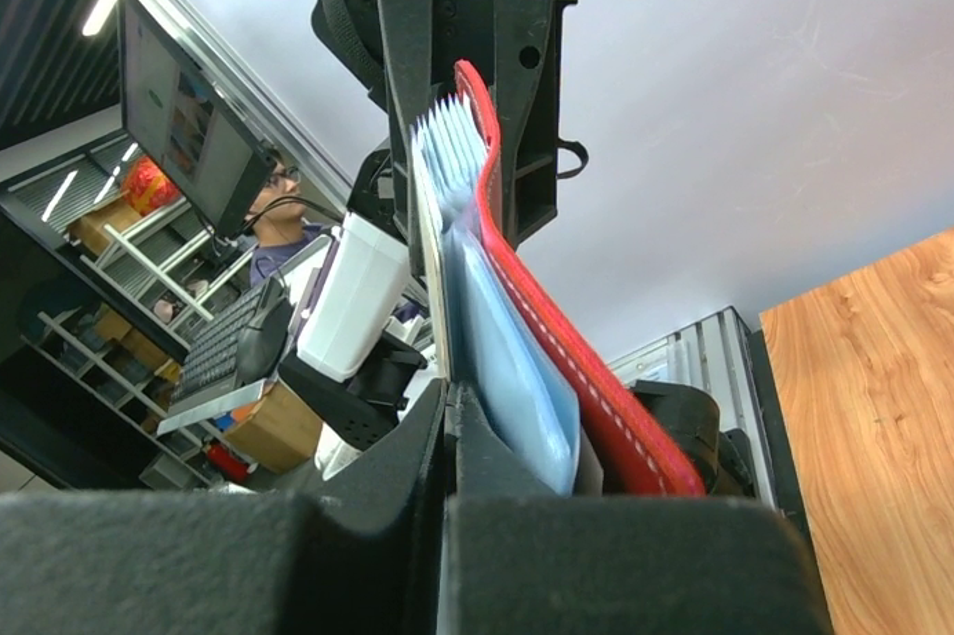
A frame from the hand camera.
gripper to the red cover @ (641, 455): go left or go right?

Looks like right.

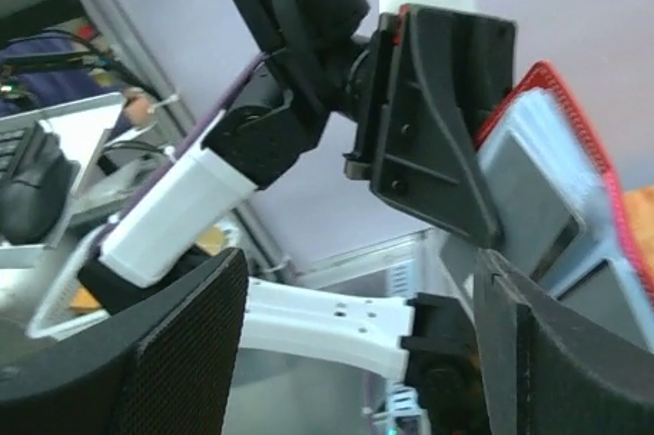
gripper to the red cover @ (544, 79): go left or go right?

Looks like right.

